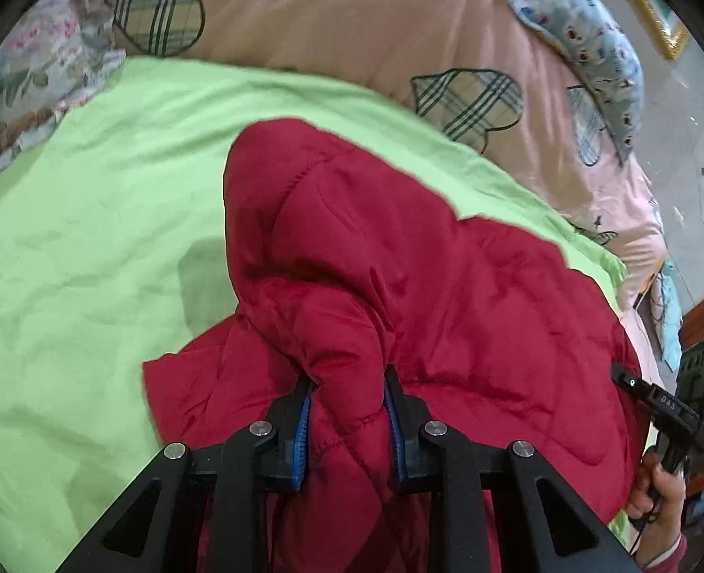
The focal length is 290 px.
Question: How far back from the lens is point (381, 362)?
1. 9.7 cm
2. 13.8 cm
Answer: 1

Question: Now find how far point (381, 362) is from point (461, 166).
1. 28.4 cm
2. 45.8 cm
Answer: 2

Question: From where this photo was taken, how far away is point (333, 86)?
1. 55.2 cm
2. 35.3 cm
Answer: 2

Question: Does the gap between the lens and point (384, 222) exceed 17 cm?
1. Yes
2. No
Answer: 2

